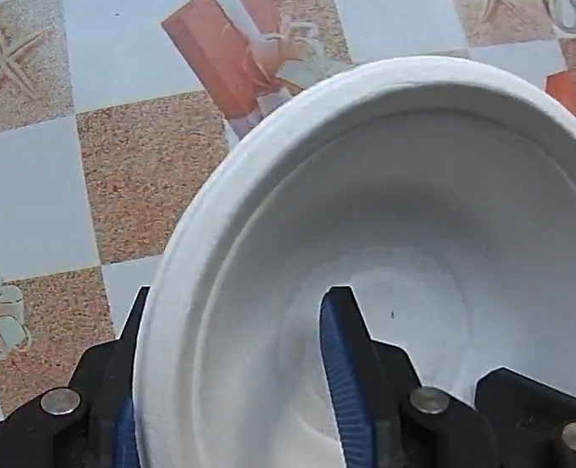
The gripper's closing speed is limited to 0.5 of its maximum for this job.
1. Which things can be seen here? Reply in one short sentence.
A white bowl, black gripper fingers and a patterned surface with checks and starfish are in view.
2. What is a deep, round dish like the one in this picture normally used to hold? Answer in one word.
Food
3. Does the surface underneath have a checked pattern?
Yes, it has pale and speckled brown checks.
4. Let me know the depth of point (148, 214).
7.8 inches.
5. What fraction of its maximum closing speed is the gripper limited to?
0.5 of its maximum
